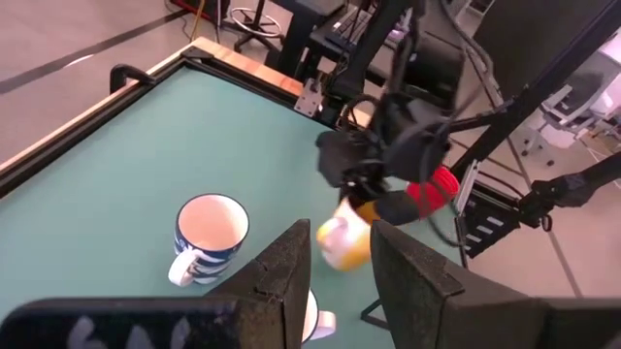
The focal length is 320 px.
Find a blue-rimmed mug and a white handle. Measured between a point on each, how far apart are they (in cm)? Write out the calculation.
Blue-rimmed mug: at (212, 216), depth ≈ 37.8 cm
White handle: at (179, 276), depth ≈ 34.3 cm
Offset in the image plane ≈ 6.6 cm
Depth offset = 37.8 − 34.3 = 3.5 cm
Straight-line distance = √(offset in the image plane² + depth offset²) = √(6.6² + 3.5²) = 7.5 cm
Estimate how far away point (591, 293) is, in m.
2.281
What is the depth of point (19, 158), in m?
0.431
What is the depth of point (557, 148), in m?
3.807
